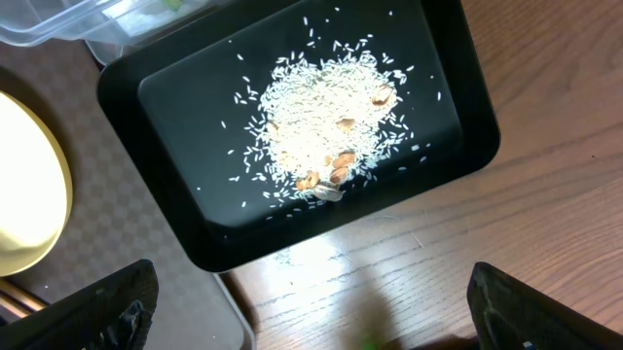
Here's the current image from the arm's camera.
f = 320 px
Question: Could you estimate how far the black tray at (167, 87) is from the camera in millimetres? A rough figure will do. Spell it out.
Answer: two hundred seventy millimetres

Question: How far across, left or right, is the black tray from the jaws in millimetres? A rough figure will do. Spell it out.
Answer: left by one hundred twenty-two millimetres

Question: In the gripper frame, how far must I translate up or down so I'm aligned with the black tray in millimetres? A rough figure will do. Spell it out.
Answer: up by twenty-seven millimetres

